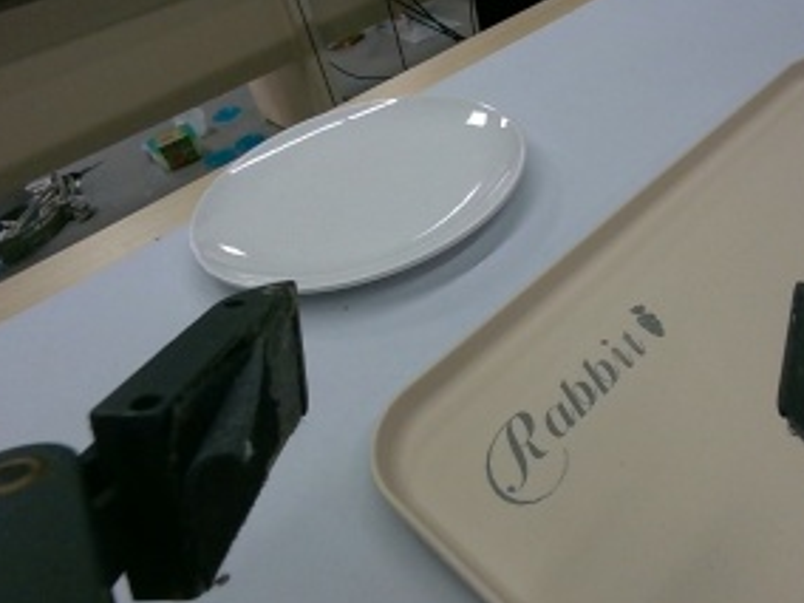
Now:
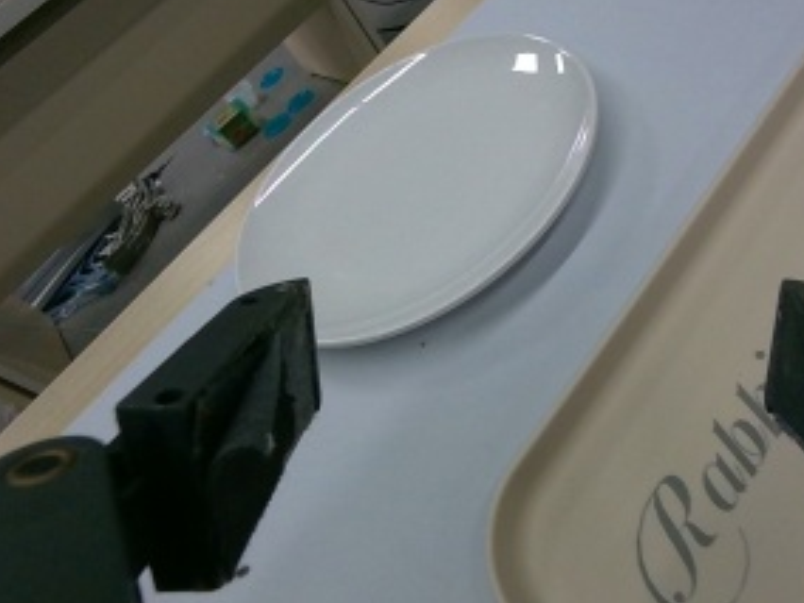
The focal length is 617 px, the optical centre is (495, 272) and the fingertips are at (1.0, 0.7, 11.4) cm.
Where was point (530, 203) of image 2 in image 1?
[457, 217]
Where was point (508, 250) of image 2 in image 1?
[433, 243]
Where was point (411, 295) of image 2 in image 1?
[343, 269]
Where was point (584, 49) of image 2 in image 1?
[521, 122]
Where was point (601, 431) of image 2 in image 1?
[476, 380]
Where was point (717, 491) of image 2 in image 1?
[554, 424]
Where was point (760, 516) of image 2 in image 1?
[581, 441]
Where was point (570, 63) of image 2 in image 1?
[510, 125]
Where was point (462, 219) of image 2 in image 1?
[400, 221]
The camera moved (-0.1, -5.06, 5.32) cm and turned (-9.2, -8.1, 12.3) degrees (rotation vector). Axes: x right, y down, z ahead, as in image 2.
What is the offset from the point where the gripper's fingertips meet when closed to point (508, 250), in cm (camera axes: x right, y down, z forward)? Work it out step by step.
In image 1: (433, 243)
Lens distortion: small
Corrected for the turn = (433, 243) rotated by (9.2, 8.1, -12.3) degrees = (504, 148)
Parallax in y = 148 - 250 = -102 px
Pixels from centre = 148 - 272 = -124 px
Depth = (focal length × move down - pixels from centre × move ahead) / parallax = (617 × (-5.06) - (-124) × 5.32) / (-102) = (-3122.02 - (-659.68)) / (-102) = -2462.34 / (-102) = 24.1 cm
Right of the camera = (x - centre x) × depth / focal length = (508 - 495) × 24.1 / 617 = 0.5 cm
Down from the camera = (y - centre y) × depth / focal length = (250 - 272) × 24.1 / 617 = -0.9 cm
From the fingertips = (right, down, depth) - fingertips = (0.5, -0.9, 24.1) - (1.0, 0.7, 11.4) = (-0.5, -1.6, 12.7) cm
Between the fingers? no
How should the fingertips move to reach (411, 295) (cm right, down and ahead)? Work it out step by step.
In image 1: (343, 269)
Lens distortion: small
Corrected for the turn = (343, 269) rotated by (9.2, 8.1, -12.3) degrees = (424, 194)
Parallax in y = 194 - 295 = -101 px
Pixels from centre = 194 - 272 = -78 px
Depth = (focal length × move down - pixels from centre × move ahead) / parallax = (617 × (-5.06) - (-78) × 5.32) / (-101) = (-3122.02 - (-414.96)) / (-101) = -2707.06 / (-101) = 26.8 cm
Right of the camera = (x - centre x) × depth / focal length = (411 - 495) × 26.8 / 617 = -3.6 cm
Down from the camera = (y - centre y) × depth / focal length = (295 - 272) × 26.8 / 617 = 1.0 cm
From the fingertips = (right, down, depth) - fingertips = (-3.6, 1.0, 26.8) - (1.0, 0.7, 11.4) = (-4.6, 0.3, 15.4) cm
Between the fingers? no
